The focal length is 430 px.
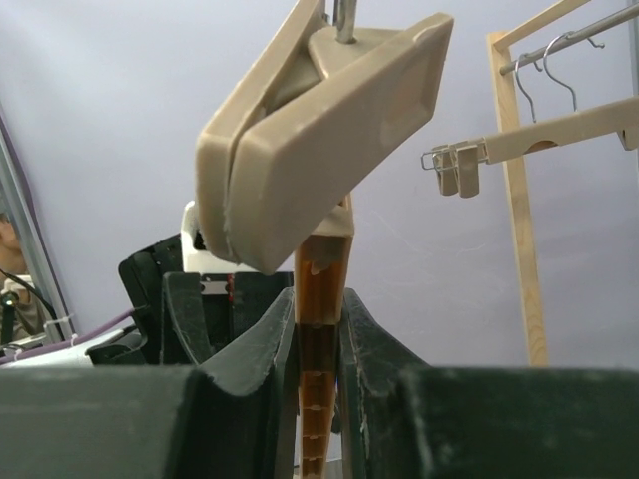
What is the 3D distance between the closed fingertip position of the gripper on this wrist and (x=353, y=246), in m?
0.58

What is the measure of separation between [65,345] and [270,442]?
0.47 m

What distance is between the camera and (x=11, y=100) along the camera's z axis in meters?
0.69

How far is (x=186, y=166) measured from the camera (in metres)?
0.71

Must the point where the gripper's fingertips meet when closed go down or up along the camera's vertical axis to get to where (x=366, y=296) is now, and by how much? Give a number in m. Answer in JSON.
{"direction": "down", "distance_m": 0.080}

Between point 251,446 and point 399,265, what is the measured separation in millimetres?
699

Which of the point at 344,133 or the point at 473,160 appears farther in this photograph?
the point at 473,160

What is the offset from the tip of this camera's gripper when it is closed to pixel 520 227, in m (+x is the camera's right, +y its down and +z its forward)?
(0.269, -0.036, 0.421)

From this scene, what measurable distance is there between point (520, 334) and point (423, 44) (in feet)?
2.55

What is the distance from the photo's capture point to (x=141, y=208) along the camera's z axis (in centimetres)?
71.7

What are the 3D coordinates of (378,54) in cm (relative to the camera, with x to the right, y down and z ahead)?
(1.2, -3.7, 8.7)

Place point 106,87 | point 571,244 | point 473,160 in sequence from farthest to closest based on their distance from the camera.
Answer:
point 571,244, point 106,87, point 473,160

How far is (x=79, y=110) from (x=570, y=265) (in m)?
0.86

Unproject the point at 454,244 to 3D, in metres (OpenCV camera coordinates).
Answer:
(0.231, 0.009, 0.733)

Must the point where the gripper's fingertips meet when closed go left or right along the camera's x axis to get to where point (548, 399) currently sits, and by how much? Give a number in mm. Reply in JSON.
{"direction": "right", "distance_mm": 18}

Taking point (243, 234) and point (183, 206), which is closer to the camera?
point (243, 234)

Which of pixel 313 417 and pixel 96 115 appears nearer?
pixel 313 417

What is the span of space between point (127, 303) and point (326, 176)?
752mm

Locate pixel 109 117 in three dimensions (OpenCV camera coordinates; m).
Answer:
(-0.334, -0.195, 0.691)

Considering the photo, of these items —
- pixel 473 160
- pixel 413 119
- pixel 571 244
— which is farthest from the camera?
pixel 571 244

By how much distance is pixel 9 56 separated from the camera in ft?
2.21

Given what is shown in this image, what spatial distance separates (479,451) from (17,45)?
2.827ft

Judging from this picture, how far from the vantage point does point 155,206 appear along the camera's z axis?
0.72 metres

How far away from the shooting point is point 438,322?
2.483 ft

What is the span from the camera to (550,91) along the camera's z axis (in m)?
0.69

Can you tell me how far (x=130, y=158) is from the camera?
2.305 feet

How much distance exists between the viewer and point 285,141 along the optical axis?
0.226ft
